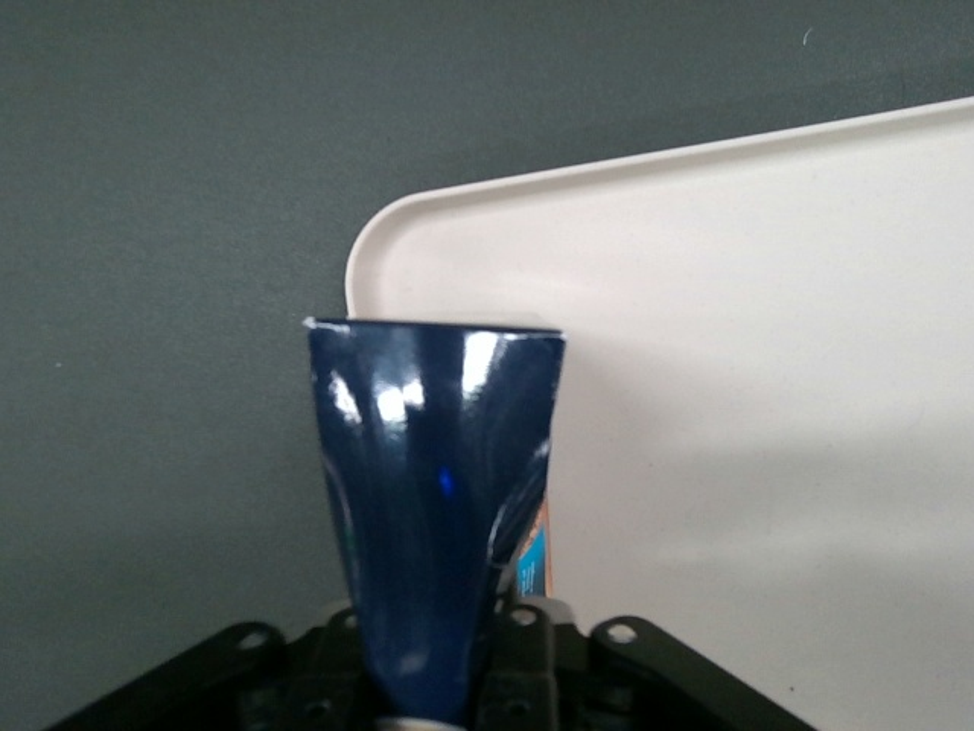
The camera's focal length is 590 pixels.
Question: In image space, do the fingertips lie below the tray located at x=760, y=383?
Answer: yes

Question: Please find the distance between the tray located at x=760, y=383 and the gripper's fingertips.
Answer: 11.3 cm

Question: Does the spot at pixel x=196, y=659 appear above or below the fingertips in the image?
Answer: below

